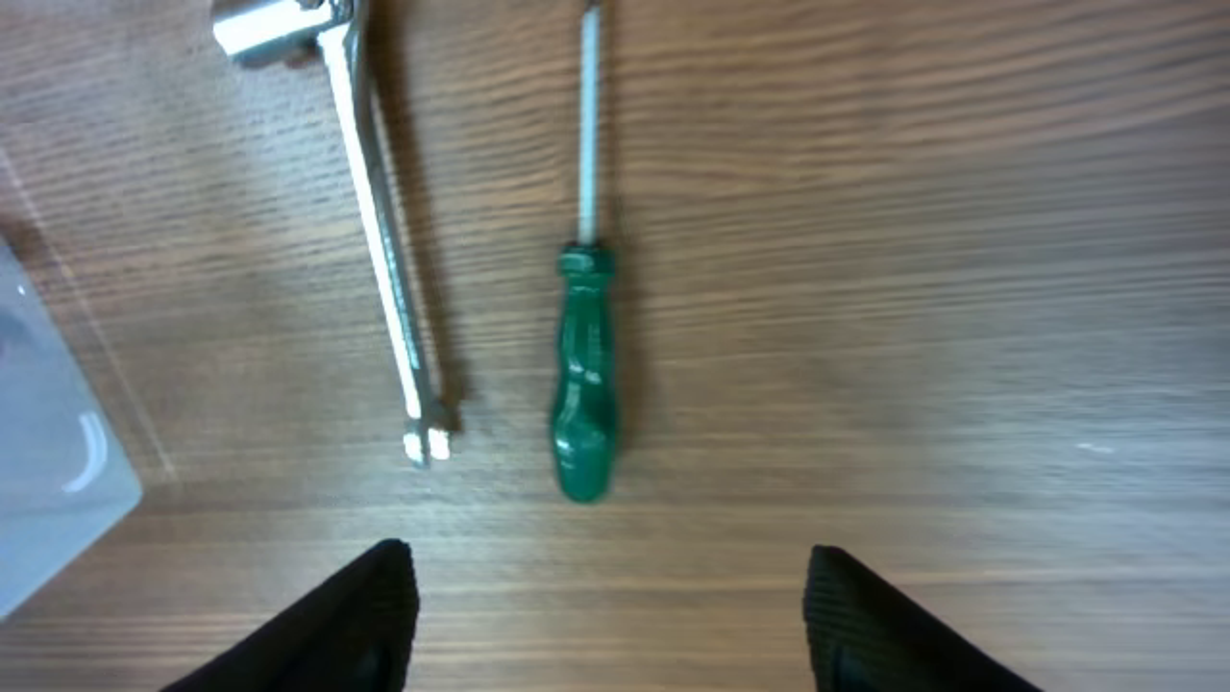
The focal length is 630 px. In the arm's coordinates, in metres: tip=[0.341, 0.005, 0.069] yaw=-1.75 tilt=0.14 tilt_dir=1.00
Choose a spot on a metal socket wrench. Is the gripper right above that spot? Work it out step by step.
Metal socket wrench: pixel (266, 29)
Where the gripper would land: (650, 359)
Offset right in the picture ≈ -0.090 m
Offset up in the picture ≈ 0.082 m
Picture right, in the arm's axes = (cos(yaw), sin(yaw)) = (cos(-1.75), sin(-1.75)) = (-0.178, -0.984)
Picture up, in the arm's axes = (-sin(yaw), cos(yaw)) = (0.984, -0.178)
Move = offset right × picture right + offset up × picture up = -0.090 × (-0.178, -0.984) + 0.082 × (0.984, -0.178) = (0.097, 0.074) m
New position = tip + move = (0.341, 0.005) + (0.097, 0.074) = (0.438, 0.079) m
Length of the move = √(0.097² + 0.074²) = 0.122 m
Lined up (within 0.02 m)? 0.122 ≥ 0.02, so no
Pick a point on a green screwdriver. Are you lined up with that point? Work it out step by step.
Green screwdriver: pixel (587, 406)
Where the gripper would land: (650, 359)
Offset right in the picture ≈ -0.015 m
Offset up in the picture ≈ -0.007 m
Picture right, in the arm's axes = (cos(yaw), sin(yaw)) = (cos(-1.75), sin(-1.75)) = (-0.178, -0.984)
Picture up, in the arm's axes = (-sin(yaw), cos(yaw)) = (0.984, -0.178)
Move = offset right × picture right + offset up × picture up = -0.015 × (-0.178, -0.984) + (-0.007) × (0.984, -0.178) = (-0.004, 0.016) m
New position = tip + move = (0.341, 0.005) + (-0.004, 0.016) = (0.337, 0.021) m
Length of the move = √((-0.004)² + 0.016²) = 0.016 m
Lined up (within 0.02 m)? 0.016 < 0.02, so yes
